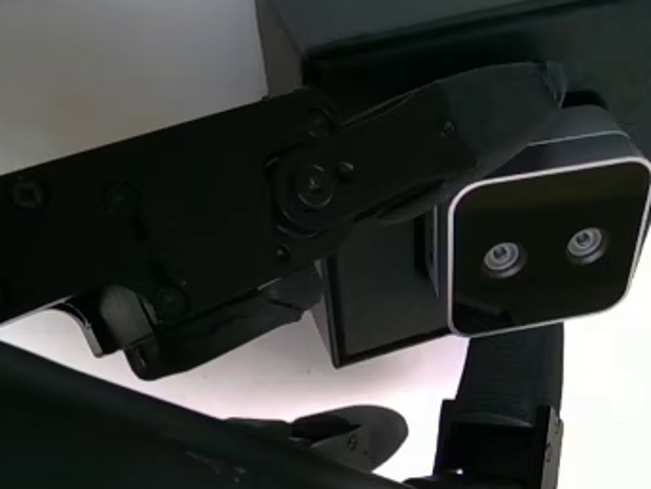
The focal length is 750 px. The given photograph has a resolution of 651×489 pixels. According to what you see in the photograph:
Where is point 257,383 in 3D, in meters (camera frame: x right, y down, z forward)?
(-0.023, 0.047, 0.249)

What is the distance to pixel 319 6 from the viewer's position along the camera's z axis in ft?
0.46

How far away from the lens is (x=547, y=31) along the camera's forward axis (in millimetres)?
139

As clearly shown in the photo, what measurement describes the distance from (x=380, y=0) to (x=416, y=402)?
18.3cm

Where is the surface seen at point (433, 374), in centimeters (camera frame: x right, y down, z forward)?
(4.1, 4.9, 27.7)

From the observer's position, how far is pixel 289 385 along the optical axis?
0.26 m

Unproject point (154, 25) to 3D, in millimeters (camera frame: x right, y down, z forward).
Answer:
(-35, -44, 159)

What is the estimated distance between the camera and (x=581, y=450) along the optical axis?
0.37 meters

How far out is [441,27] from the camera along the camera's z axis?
0.435 feet

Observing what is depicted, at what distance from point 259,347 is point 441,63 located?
0.412 feet

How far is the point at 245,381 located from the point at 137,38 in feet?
0.41

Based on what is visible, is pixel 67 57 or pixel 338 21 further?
pixel 67 57

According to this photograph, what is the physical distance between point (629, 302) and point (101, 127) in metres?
0.21

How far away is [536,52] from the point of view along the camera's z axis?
0.14m

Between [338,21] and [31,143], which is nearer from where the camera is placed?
[338,21]

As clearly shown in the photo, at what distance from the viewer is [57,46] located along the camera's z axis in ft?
0.51

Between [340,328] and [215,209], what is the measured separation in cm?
9.5

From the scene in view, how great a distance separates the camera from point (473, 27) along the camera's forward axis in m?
0.13

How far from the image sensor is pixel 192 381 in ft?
0.78

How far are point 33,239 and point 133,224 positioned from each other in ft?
0.03
